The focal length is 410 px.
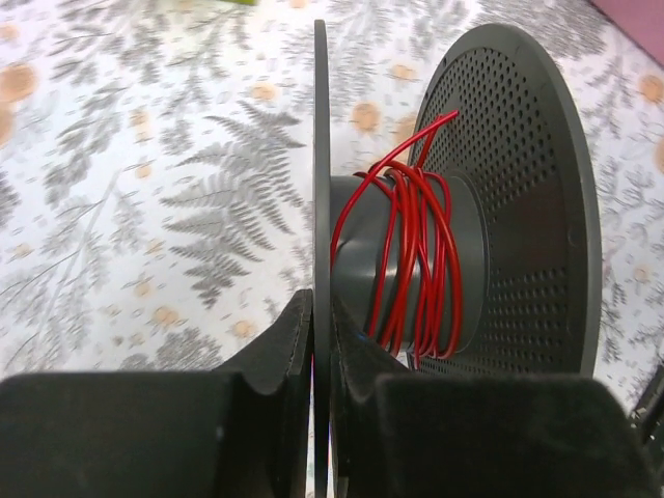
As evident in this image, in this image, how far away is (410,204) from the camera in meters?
0.147

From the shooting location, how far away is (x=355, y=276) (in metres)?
0.145

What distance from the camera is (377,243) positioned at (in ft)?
0.481

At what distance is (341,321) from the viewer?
11.2 centimetres

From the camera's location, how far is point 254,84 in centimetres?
31.1

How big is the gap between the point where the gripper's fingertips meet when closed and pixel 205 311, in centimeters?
17.3

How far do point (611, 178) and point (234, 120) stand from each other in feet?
0.947

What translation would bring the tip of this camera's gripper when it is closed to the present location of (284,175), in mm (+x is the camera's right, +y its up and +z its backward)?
(-28, 76, -156)

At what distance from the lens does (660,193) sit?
303 mm

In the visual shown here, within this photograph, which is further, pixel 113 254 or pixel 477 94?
pixel 113 254

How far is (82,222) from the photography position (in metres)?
0.303

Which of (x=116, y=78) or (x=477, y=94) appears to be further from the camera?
(x=116, y=78)

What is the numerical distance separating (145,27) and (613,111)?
0.368 metres

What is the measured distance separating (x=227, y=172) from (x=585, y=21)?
0.302m

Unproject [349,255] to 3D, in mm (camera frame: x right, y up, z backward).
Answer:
(9, -1, -146)

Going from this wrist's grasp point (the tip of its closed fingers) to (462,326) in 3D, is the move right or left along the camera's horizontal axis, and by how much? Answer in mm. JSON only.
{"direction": "right", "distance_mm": 52}

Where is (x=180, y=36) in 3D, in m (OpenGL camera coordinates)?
(-0.112, 0.168, -0.314)

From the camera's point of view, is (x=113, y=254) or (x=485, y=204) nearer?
(x=485, y=204)

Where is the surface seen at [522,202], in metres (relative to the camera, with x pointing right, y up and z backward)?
(0.058, 0.015, -0.118)

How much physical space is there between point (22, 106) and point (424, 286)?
34.0 cm

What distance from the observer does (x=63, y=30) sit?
1.032 ft

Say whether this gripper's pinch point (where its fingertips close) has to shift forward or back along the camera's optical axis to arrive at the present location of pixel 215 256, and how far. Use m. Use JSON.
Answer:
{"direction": "forward", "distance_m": 0.152}

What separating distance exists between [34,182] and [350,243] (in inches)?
11.17

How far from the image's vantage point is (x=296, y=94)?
0.310m

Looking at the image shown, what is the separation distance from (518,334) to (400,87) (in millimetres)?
241
